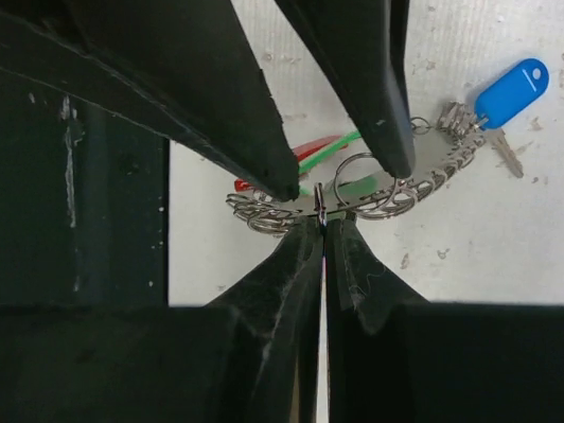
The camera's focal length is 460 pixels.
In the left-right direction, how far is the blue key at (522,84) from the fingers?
From here, 10.5 cm to the right.
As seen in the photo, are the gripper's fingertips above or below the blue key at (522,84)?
The gripper's fingertips appear below the blue key at (522,84) in the photo.
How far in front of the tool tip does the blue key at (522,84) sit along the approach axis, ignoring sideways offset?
About 11.2 cm, forward only.
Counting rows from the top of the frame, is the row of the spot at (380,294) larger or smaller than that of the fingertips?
The row number is larger for the spot at (380,294).
